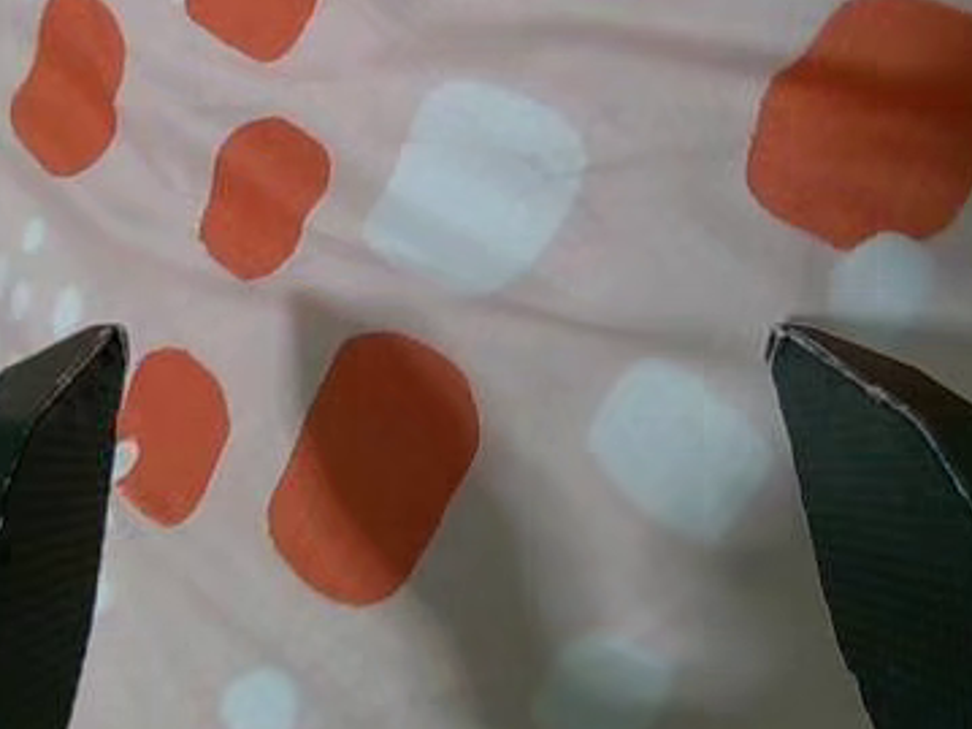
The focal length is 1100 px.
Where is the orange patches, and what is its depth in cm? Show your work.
Location: (385, 451)
Endpoints: (313, 588), (432, 350)
Apparent size = √((432 − 313)² + (588 − 350)²) = 266 px
Actual size ≈ 3.6 cm
Distance = focal length × actual size / apparent size = 1100 × 3.6 / 266 = 14.9 cm
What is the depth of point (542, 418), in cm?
13.1
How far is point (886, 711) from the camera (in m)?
0.09
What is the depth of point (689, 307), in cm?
12.2
